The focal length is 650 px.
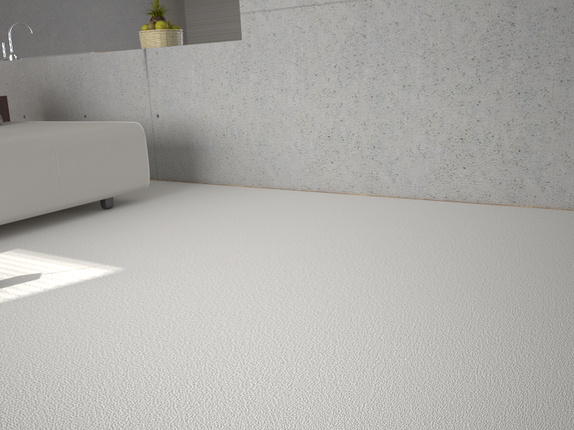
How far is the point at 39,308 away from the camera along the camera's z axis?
2.41 meters

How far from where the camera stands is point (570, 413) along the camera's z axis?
1492mm

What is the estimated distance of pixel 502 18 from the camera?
3.33 m

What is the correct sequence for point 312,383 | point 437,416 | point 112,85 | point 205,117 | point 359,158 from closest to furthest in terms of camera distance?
point 437,416 → point 312,383 → point 359,158 → point 205,117 → point 112,85

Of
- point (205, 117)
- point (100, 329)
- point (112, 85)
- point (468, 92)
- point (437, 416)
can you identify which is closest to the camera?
point (437, 416)

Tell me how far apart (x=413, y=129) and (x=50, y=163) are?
208cm

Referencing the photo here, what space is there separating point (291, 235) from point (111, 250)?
0.87m

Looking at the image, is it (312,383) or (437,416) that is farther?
(312,383)

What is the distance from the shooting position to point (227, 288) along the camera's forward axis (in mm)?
2492

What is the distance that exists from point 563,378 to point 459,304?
553mm

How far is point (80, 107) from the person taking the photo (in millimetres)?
5432

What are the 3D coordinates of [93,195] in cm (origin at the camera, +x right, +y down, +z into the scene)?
(-115, -12, 387)

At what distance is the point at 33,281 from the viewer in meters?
2.73

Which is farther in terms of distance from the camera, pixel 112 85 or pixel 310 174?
pixel 112 85

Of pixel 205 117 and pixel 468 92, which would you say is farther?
pixel 205 117

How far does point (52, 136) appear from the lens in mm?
3647

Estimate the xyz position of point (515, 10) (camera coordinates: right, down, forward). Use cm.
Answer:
(119, -106, 328)

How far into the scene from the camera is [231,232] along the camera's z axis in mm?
3325

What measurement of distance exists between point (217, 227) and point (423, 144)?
130cm

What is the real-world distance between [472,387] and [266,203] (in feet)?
8.09

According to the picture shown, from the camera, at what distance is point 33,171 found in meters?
3.53

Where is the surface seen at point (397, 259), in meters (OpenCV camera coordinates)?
(0.46, 0.19, 2.71)

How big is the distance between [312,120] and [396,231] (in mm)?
1264
